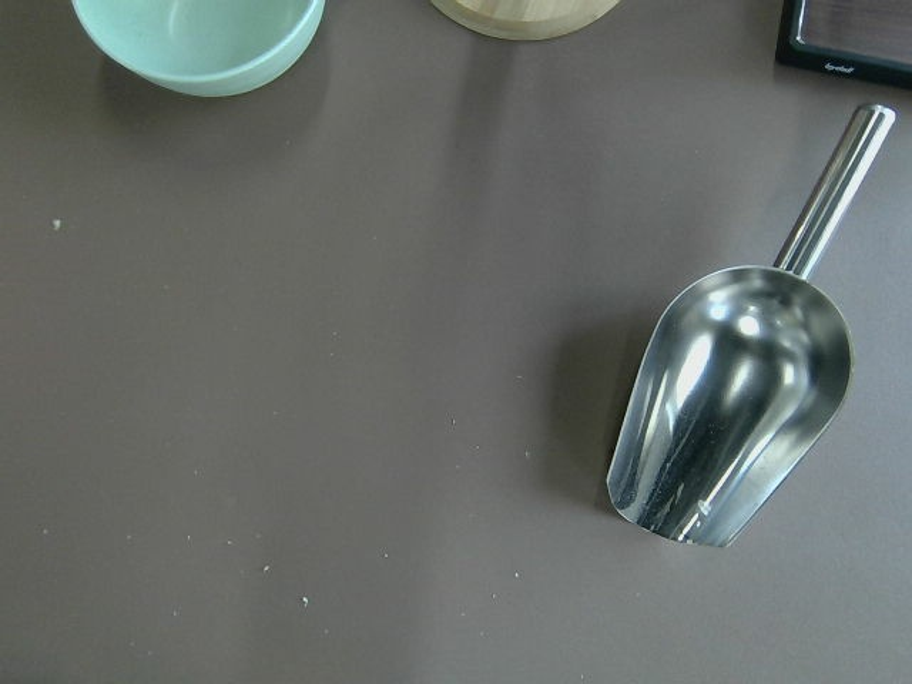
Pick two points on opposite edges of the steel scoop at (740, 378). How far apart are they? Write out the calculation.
Physical size ≈ 23.7 cm
Endpoints: (663, 535), (877, 105)
Size in pixels = √((877 − 663)² + (535 − 105)²) = 480 px
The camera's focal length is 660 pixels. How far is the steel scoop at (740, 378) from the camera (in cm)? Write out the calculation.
Depth = focal length × physical size / size in pixels = 660 × 23.7 / 480 = 32.6 cm
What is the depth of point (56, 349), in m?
0.370
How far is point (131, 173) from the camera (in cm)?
38.2
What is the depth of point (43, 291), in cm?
37.4
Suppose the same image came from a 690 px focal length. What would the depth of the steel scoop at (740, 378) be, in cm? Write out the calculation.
Depth = focal length × physical size / size in pixels = 690 × 23.7 / 480 = 34.1 cm
